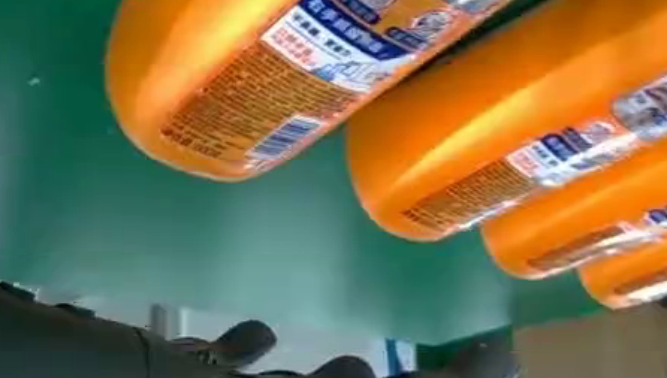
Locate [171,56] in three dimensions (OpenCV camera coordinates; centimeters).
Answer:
(-5.1, -4.2, 20.9)

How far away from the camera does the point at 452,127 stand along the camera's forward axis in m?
0.273

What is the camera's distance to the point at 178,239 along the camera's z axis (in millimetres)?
524

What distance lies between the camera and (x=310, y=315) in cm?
79.3

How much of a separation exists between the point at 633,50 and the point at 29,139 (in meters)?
0.310

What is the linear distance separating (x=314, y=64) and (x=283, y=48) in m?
0.011

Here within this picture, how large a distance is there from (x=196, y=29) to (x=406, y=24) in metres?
0.063

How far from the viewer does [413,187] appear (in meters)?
0.295

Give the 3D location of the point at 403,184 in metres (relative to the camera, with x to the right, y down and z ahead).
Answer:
(0.032, -0.002, 0.296)

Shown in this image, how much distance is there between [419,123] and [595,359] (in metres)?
0.659

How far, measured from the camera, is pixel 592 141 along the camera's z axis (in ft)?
0.857

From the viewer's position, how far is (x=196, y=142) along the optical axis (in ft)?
0.775

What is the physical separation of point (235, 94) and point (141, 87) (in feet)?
0.108

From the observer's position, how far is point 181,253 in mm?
549

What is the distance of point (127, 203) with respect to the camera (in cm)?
45.4

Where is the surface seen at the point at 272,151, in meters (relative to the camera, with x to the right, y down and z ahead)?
(-0.023, -0.014, 0.247)

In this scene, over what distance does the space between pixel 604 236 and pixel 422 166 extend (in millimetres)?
144

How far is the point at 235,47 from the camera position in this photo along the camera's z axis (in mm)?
200
